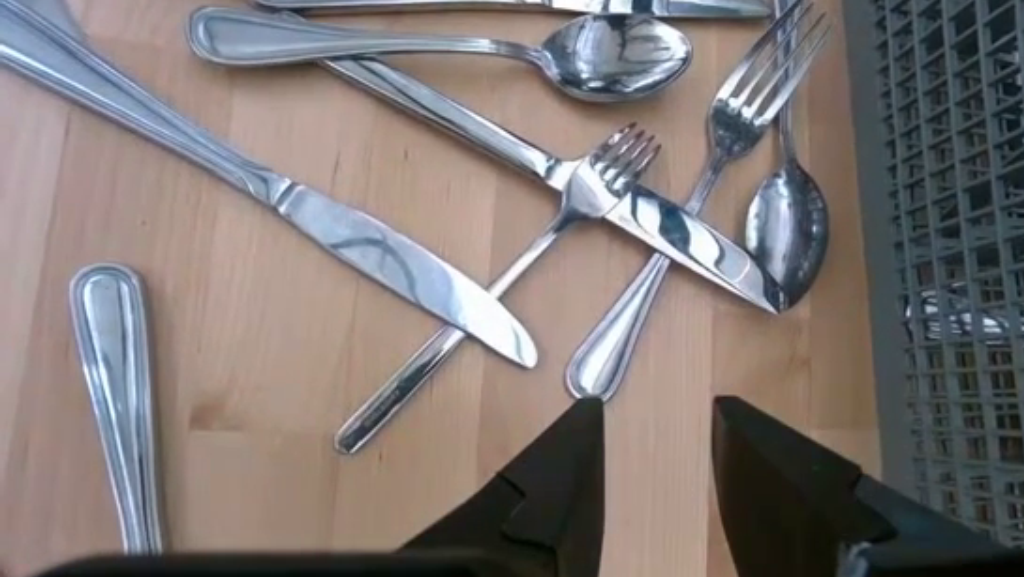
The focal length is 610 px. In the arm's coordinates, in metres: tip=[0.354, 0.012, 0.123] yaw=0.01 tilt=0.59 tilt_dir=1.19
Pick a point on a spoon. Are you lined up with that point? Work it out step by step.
Spoon: pixel (786, 228)
Where the gripper would land: (546, 435)
Gap right in the picture ≈ 0.100 m
Gap up in the picture ≈ 0.087 m
Picture right, in the arm's axes = (cos(yaw), sin(yaw)) = (cos(0.01), sin(0.01)) = (1.000, 0.010)
Picture up, in the arm's axes = (-sin(yaw), cos(yaw)) = (-0.010, 1.000)
Move = gap right * picture right + gap up * picture up = 0.100 * (1.000, 0.010) + 0.087 * (-0.010, 1.000) = (0.099, 0.088) m
New position = tip + move = (0.354, 0.012) + (0.099, 0.088) = (0.453, 0.100) m
Distance to move = sqrt(0.099^2 + 0.088^2) = 0.132 m
Lined up (within 0.02 m)? 0.132 >= 0.02, so no
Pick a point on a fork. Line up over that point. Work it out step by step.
Fork: pixel (754, 94)
Where the gripper would land: (546, 435)
Gap right in the picture ≈ 0.090 m
Gap up in the picture ≈ 0.149 m
Picture right, in the arm's axes = (cos(yaw), sin(yaw)) = (cos(0.01), sin(0.01)) = (1.000, 0.010)
Picture up, in the arm's axes = (-sin(yaw), cos(yaw)) = (-0.010, 1.000)
Move = gap right * picture right + gap up * picture up = 0.090 * (1.000, 0.010) + 0.149 * (-0.010, 1.000) = (0.089, 0.150) m
New position = tip + move = (0.354, 0.012) + (0.089, 0.150) = (0.443, 0.162) m
Distance to move = sqrt(0.089^2 + 0.150^2) = 0.174 m
Lined up before moving (within 0.02 m)? 0.174 >= 0.02, so no
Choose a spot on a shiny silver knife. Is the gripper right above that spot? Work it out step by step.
Shiny silver knife: pixel (44, 51)
Where the gripper would land: (546, 435)
Gap right in the picture ≈ -0.169 m
Gap up in the picture ≈ 0.122 m
Picture right, in the arm's axes = (cos(yaw), sin(yaw)) = (cos(0.01), sin(0.01)) = (1.000, 0.010)
Picture up, in the arm's axes = (-sin(yaw), cos(yaw)) = (-0.010, 1.000)
Move = gap right * picture right + gap up * picture up = -0.169 * (1.000, 0.010) + 0.122 * (-0.010, 1.000) = (-0.170, 0.120) m
New position = tip + move = (0.354, 0.012) + (-0.170, 0.120) = (0.184, 0.132) m
Distance to move = sqrt((-0.170)^2 + 0.120^2) = 0.208 m
Lined up (within 0.02 m)? 0.208 >= 0.02, so no
